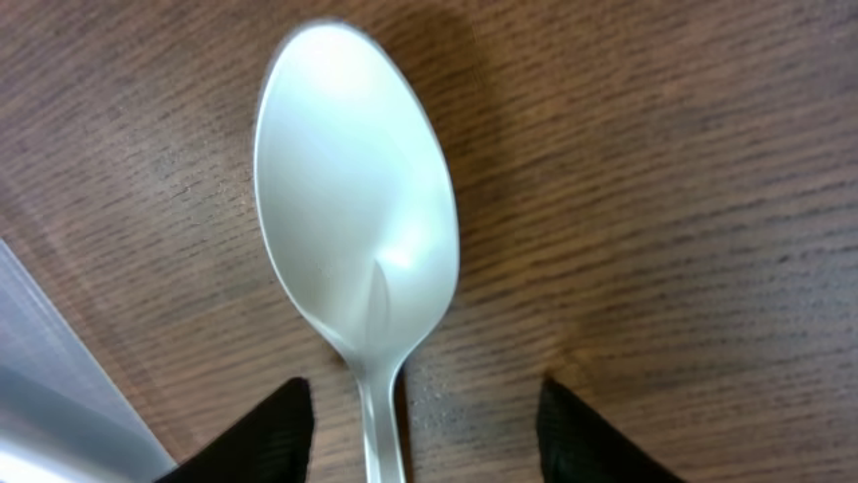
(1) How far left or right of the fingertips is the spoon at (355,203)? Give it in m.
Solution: Left: 0.013 metres
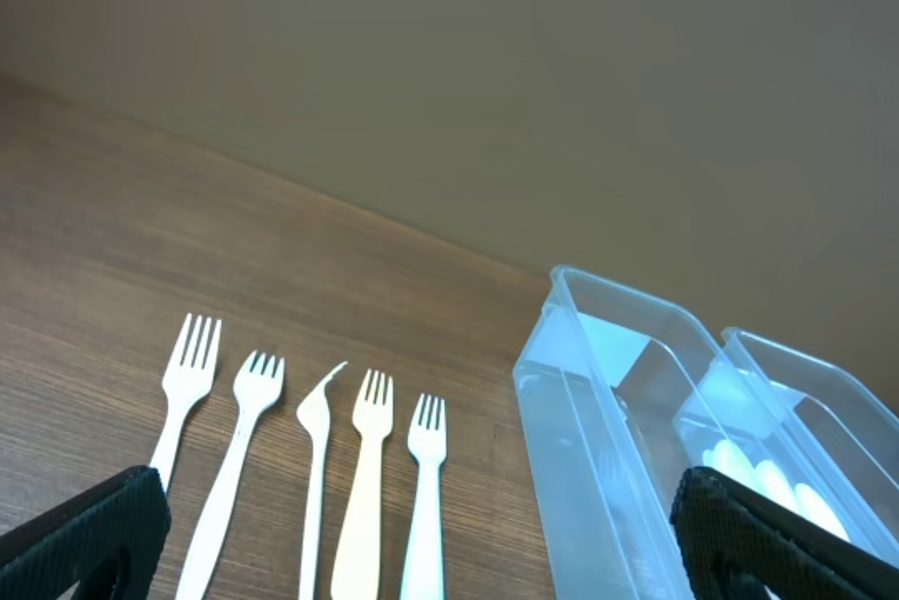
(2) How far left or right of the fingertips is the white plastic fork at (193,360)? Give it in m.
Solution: Left: 0.143 metres
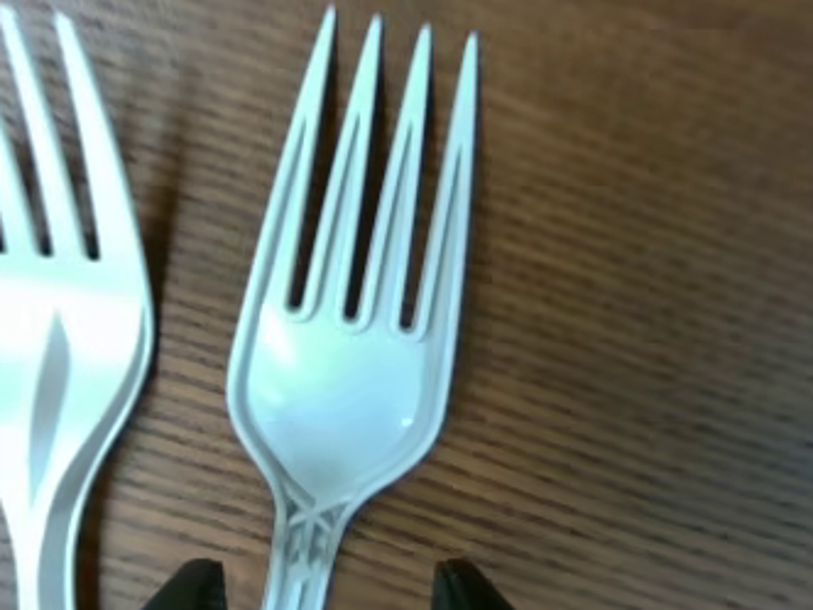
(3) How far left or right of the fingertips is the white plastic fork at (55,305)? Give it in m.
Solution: Left: 0.037 metres
